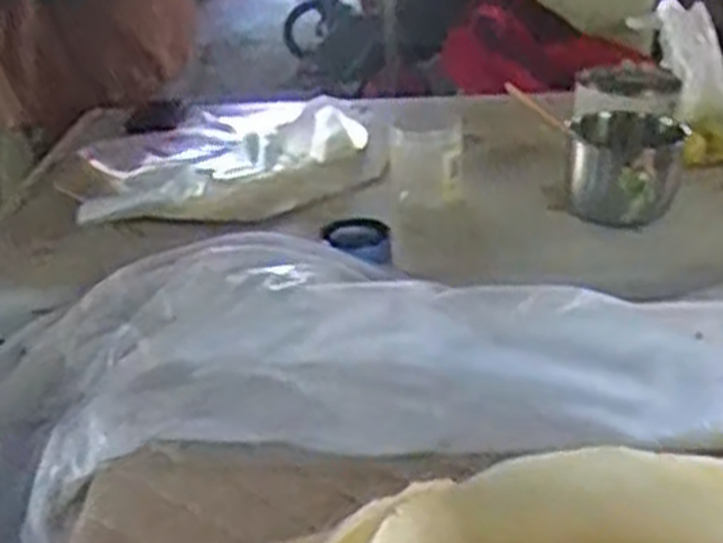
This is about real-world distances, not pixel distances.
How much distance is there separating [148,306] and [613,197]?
51.6 cm

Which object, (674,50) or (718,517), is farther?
(674,50)

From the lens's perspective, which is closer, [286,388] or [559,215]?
[286,388]

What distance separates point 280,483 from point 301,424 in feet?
0.218

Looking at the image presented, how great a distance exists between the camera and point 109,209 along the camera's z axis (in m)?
1.161

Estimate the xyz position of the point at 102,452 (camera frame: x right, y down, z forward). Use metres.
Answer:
(-0.218, 0.152, 0.867)

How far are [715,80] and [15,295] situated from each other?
34.64 inches

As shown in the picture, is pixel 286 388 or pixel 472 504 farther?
pixel 286 388

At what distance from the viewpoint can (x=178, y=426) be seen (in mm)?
860

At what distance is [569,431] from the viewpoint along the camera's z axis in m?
0.809

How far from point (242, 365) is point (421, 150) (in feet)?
1.434

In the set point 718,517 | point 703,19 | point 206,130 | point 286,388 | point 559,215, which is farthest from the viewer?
point 206,130

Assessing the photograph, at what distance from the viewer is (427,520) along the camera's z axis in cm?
71.6

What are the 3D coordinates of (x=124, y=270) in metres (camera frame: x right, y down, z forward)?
(-0.244, -0.001, 1.058)

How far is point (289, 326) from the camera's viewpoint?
0.905 meters

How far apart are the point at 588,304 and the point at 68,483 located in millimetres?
468

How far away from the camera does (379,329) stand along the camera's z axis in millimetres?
908

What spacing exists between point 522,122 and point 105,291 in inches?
24.75

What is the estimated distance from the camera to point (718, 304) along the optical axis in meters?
0.881

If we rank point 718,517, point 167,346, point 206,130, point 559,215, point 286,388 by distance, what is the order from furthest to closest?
point 206,130
point 559,215
point 167,346
point 286,388
point 718,517

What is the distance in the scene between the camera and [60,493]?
0.869 metres

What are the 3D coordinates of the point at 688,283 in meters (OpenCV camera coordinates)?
(0.361, 0.013, 1.131)

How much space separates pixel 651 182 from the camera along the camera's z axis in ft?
3.729
